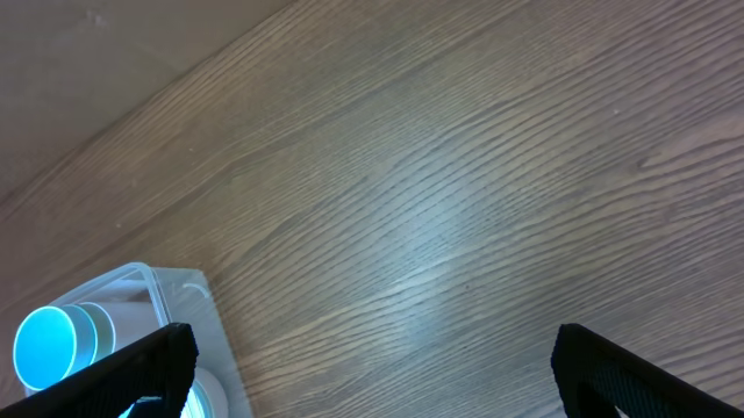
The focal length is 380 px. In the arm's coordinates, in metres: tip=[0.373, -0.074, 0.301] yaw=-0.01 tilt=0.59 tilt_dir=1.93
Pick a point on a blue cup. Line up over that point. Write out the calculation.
Blue cup: at (55, 344)
Where the gripper would land: (441, 275)
Gap right in the picture ≈ -0.360 m
Gap up in the picture ≈ -0.068 m
Picture right, in the arm's axes = (cos(yaw), sin(yaw)) = (cos(-0.01), sin(-0.01)) = (1.000, -0.010)
Picture up, in the arm's axes = (-sin(yaw), cos(yaw)) = (0.010, 1.000)
Move = gap right × picture right + gap up × picture up = -0.360 × (1.000, -0.010) + (-0.068) × (0.010, 1.000) = (-0.361, -0.064) m
Target = tip + move = (0.373, -0.074) + (-0.361, -0.064) = (0.012, -0.138) m
Length of the move = √((-0.361)² + (-0.064)²) = 0.367 m
Already lined up (within 0.02 m)? 0.367 ≥ 0.02, so no
